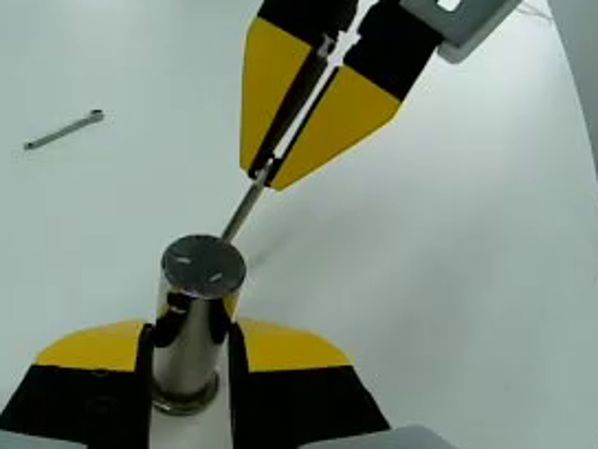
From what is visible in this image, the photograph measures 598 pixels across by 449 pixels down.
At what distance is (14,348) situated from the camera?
0.13 metres

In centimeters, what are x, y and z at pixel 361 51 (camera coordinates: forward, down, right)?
(12.1, -4.6, 1.9)

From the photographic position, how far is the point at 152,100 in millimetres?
263

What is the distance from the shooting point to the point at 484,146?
0.33 metres

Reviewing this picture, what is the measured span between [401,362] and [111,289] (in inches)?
4.54

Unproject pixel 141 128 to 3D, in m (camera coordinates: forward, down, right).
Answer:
(0.239, -0.051, -0.085)

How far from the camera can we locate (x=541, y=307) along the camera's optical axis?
0.22 m

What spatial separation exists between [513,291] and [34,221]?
230 mm

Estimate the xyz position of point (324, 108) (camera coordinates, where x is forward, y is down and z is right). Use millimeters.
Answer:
(129, -32, 8)

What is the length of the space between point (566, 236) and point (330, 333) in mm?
189

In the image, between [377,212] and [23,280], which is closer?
[23,280]

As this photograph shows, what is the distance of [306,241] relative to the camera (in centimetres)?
21.3

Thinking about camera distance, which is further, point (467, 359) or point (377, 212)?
point (377, 212)

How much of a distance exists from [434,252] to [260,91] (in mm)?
137

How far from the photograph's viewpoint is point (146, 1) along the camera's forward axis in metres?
0.39

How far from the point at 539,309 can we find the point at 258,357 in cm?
18.0

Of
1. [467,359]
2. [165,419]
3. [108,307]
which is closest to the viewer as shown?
[165,419]

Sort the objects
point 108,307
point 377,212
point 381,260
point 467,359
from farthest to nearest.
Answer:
point 377,212
point 381,260
point 467,359
point 108,307

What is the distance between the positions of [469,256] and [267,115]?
15.0cm

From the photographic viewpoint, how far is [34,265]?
0.521 feet

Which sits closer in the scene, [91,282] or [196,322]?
[196,322]

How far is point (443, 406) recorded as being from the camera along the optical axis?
16.7 cm

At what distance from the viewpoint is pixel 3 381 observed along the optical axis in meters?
0.12
